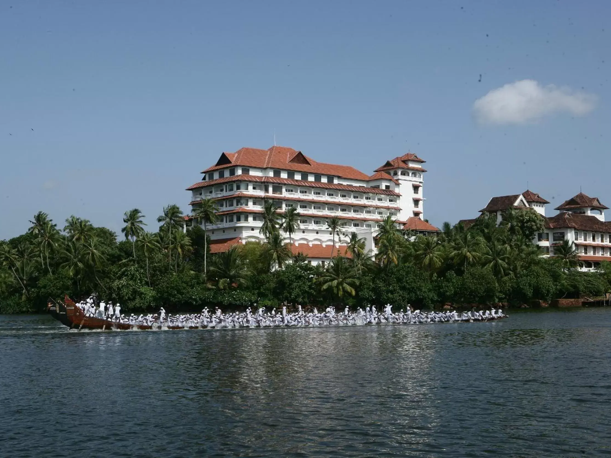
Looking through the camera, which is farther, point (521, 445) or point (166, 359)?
point (166, 359)

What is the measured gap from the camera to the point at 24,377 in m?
34.2

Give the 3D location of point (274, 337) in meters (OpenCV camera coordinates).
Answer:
(-2.38, 8.38, 54.72)

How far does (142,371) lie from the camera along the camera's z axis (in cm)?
3551

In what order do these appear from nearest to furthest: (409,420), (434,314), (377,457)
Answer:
(377,457), (409,420), (434,314)

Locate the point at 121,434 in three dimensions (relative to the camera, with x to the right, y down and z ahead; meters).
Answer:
(-5.84, 6.51, 22.47)

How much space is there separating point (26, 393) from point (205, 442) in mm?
12092

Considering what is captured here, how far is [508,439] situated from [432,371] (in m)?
13.4

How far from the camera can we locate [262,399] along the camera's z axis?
1103 inches

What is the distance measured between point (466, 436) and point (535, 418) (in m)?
3.74

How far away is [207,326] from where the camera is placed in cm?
6330

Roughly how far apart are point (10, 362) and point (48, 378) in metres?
7.04

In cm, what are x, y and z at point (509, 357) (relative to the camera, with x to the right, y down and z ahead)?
(1158, 731, 4001)

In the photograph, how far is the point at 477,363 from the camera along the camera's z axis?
37.7 m

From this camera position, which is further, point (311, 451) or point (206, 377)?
point (206, 377)

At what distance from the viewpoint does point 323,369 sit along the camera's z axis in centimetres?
3558

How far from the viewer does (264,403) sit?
27.3m

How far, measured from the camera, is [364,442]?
21.1 meters

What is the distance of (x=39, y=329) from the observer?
62707mm

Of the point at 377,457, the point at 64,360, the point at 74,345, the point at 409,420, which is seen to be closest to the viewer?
the point at 377,457

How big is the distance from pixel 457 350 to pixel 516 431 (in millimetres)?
21880

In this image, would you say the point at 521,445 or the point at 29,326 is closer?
the point at 521,445

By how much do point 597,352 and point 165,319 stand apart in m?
37.7
